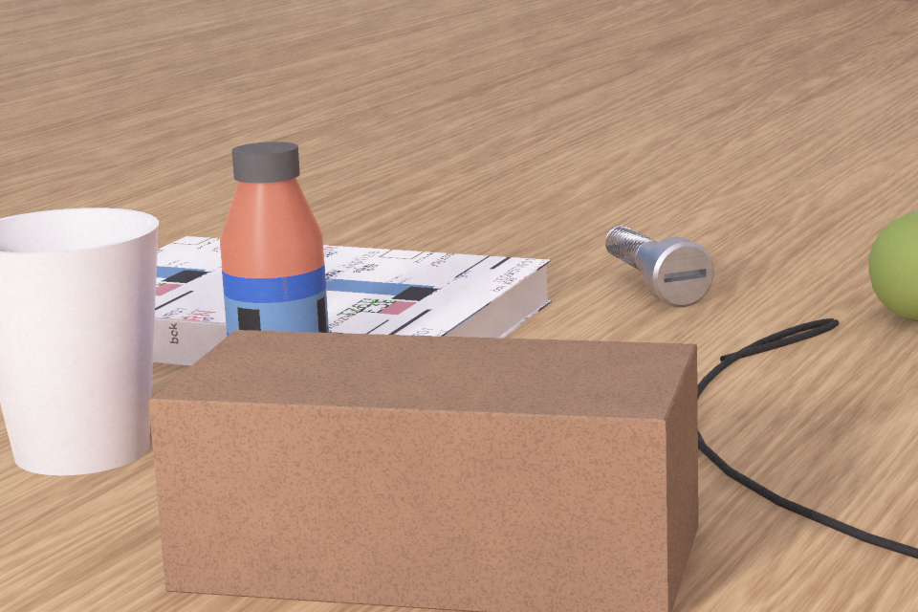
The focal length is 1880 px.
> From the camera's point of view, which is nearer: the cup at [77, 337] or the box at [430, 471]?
box
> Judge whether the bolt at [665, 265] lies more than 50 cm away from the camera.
Yes
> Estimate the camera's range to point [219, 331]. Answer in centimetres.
98.2
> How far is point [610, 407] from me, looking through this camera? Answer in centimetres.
66.4
